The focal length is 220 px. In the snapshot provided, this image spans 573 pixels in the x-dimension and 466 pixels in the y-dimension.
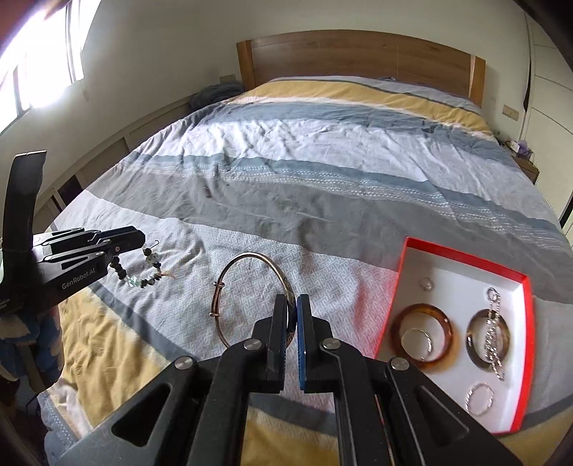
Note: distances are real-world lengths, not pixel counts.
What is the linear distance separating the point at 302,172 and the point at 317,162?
0.192 ft

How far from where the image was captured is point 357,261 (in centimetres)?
27.4

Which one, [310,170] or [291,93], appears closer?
[310,170]

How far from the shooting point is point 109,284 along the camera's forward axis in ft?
0.922

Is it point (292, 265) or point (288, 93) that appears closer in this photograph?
point (292, 265)

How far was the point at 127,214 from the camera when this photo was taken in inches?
16.32

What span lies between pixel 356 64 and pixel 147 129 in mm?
1589

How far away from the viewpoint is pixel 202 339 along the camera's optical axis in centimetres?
22.0

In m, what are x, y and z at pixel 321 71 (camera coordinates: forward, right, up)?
(1.222, 0.219, 1.238)

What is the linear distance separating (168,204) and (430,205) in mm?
527

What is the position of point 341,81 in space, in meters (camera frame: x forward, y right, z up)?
(0.994, 0.290, 0.931)

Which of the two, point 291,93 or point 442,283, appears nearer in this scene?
point 442,283

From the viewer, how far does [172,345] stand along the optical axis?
0.702ft

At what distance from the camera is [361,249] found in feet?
0.951

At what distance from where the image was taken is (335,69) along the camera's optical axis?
118.0 centimetres

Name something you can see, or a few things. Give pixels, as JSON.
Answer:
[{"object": "metal bangle", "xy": [229, 283]}, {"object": "beaded bracelet", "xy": [143, 272]}]

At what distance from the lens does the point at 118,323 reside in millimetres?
234

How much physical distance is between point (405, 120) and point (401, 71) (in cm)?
77.8
